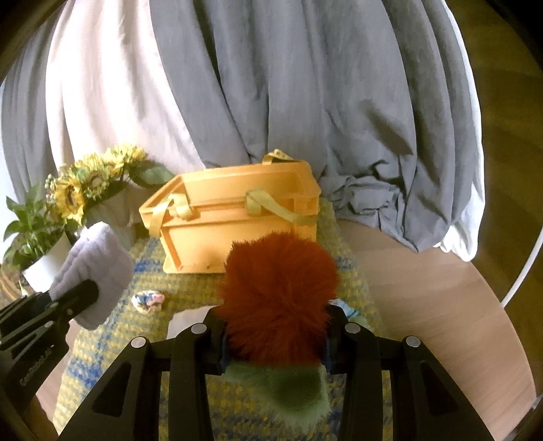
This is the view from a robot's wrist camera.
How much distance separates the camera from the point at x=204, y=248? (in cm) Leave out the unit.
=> 34.2
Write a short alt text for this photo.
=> A black robotic gripper holds a fuzzy reddish-brown object in a room with curtains, flowers and an orange box.
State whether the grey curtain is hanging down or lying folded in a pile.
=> The grey curtain is hanging down, with its lower part gathered and draped.
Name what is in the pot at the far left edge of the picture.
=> A green leafy plant
